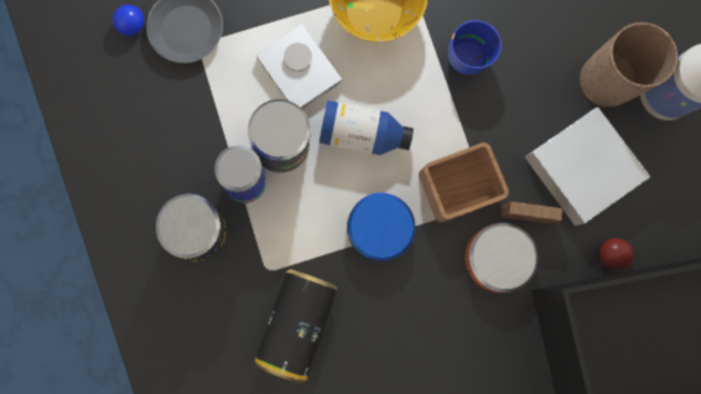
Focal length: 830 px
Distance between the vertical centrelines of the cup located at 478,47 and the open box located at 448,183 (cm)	17.1
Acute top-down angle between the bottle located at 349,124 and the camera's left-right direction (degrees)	11
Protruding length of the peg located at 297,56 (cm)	1.1
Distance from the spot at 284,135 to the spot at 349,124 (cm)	10.0
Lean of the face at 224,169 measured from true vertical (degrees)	88
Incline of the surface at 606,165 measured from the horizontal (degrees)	0
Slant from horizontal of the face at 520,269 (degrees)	0
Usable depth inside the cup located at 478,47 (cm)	6.1
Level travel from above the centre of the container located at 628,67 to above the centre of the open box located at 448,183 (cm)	24.6
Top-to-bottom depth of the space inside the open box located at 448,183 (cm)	4.6
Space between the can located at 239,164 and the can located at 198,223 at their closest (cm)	2.3
